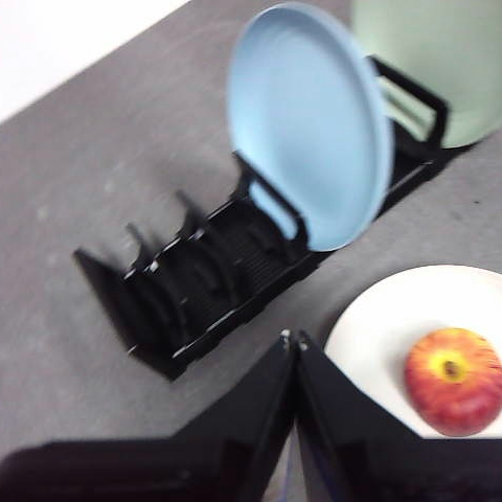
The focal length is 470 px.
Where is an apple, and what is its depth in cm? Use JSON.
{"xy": [455, 373], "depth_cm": 31.5}
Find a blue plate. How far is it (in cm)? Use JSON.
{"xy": [311, 126], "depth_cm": 41.9}
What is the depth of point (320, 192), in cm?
43.1
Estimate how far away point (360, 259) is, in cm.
44.8
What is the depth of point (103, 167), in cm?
57.1
